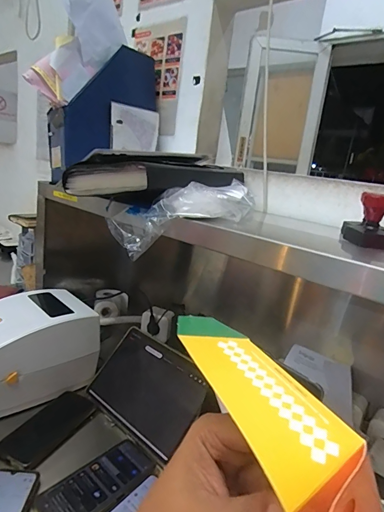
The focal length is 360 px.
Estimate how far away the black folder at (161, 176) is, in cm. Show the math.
Edge pixels: (63, 174), (244, 182)
True span ~ 39.3 cm
Span in pixels = sqrt((244 - 63)**2 + (182 - 174)**2) = 181 px
Distance from the camera = focal length * true span / span in pixels = 360 * 39.3 / 181 = 78.2 cm
